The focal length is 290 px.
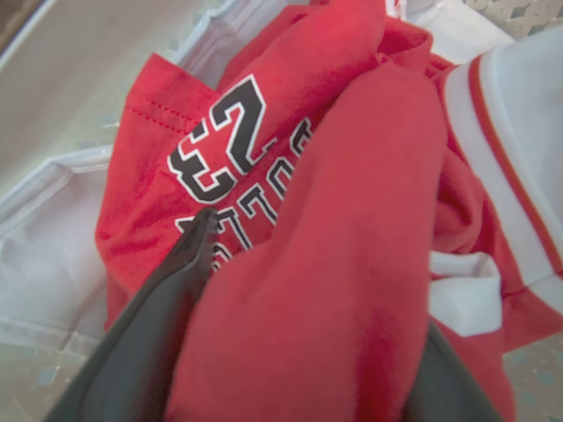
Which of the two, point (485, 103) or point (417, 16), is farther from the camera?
point (417, 16)

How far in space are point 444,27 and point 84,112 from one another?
0.257m

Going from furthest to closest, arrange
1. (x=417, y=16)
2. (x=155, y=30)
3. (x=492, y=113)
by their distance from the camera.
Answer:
(x=155, y=30)
(x=417, y=16)
(x=492, y=113)

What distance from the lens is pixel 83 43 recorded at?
210 mm

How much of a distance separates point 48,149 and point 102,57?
0.087 m

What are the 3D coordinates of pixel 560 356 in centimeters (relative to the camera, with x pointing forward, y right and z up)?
(13.7, 13.3, -6.9)

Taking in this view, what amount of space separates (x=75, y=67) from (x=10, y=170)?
102 millimetres

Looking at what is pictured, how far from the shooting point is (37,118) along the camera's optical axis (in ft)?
0.707

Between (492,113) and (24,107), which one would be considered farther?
(24,107)

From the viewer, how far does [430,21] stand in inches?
6.28

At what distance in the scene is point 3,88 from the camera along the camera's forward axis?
0.213 meters

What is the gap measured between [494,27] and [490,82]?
96 millimetres

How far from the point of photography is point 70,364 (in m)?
0.222

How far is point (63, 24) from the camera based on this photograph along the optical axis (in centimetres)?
20.8

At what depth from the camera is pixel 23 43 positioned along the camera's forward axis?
0.687 feet

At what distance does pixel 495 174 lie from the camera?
0.105 m

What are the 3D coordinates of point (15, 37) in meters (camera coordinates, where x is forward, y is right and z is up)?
(0.209, -0.217, 0.142)

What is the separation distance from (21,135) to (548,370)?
14.79 inches

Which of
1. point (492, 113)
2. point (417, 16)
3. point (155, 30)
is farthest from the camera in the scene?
point (155, 30)

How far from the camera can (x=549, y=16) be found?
0.134 metres

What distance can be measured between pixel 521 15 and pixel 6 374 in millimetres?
458

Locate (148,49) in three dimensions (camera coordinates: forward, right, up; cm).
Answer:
(21.1, -10.3, 12.5)

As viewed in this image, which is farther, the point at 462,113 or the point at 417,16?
the point at 417,16
